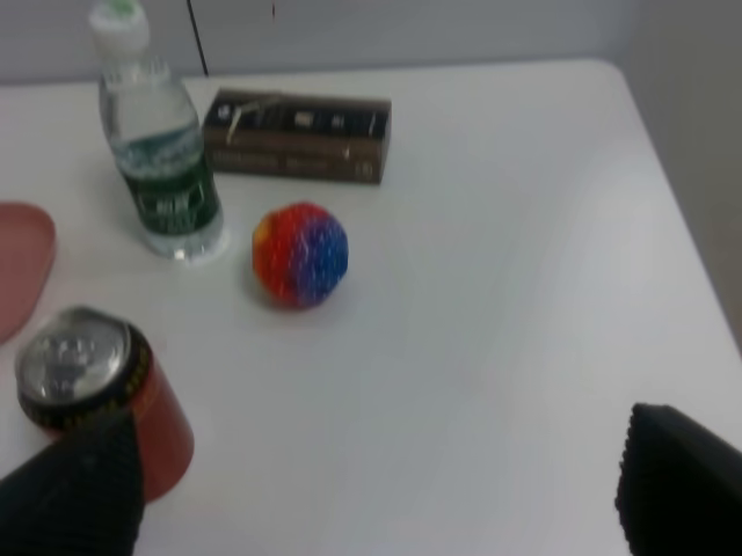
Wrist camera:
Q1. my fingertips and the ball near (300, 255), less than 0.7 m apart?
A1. yep

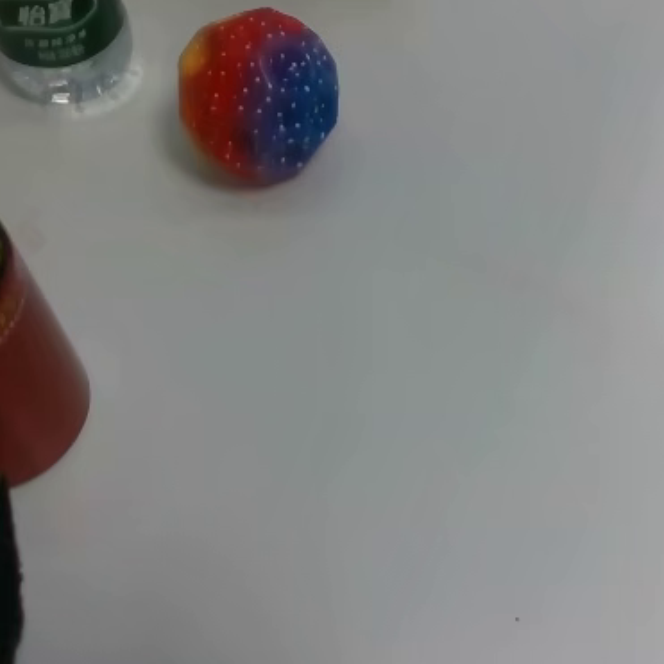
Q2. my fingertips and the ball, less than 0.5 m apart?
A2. yep

